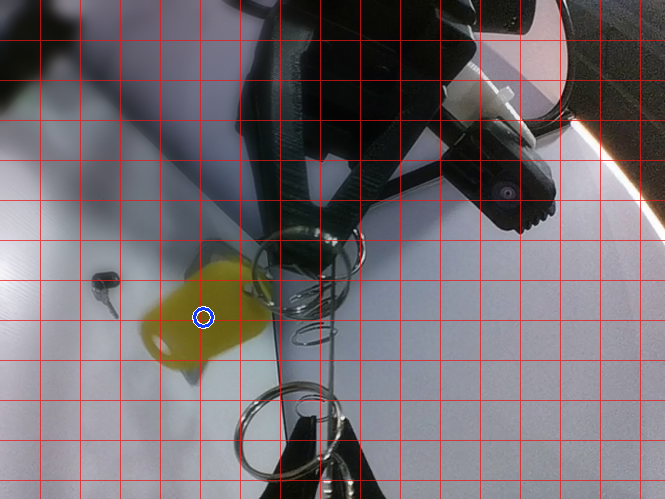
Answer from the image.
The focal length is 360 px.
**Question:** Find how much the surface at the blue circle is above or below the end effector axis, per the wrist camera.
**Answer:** Shift 0.032 m up to line up.

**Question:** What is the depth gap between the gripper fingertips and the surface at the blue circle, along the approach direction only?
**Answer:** 0.011 m more.

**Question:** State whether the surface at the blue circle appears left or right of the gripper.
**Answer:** Should be left.

